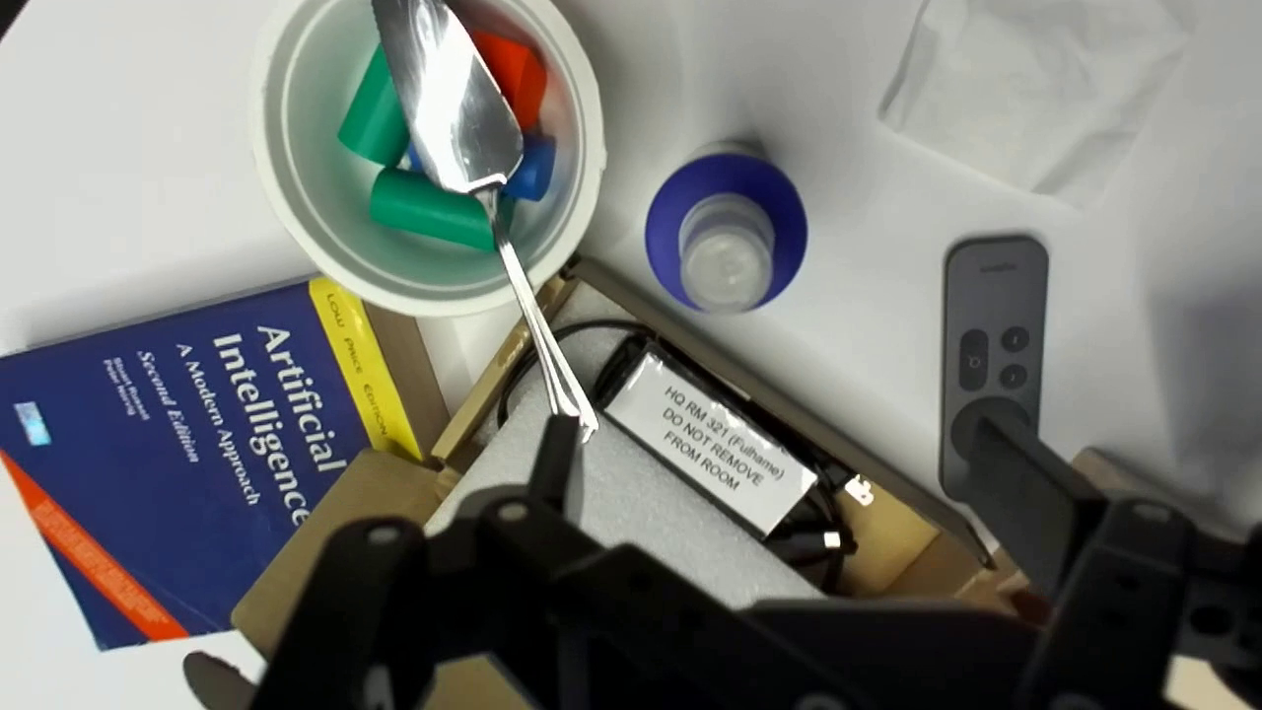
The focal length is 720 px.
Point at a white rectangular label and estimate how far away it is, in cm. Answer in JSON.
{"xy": [698, 435], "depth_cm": 35.5}
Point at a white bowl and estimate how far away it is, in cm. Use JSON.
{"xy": [409, 272], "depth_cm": 33.4}
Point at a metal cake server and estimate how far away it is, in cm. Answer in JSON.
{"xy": [461, 121], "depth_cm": 30.3}
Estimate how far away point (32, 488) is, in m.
0.408
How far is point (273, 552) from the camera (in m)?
0.400
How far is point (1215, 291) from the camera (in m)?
0.345
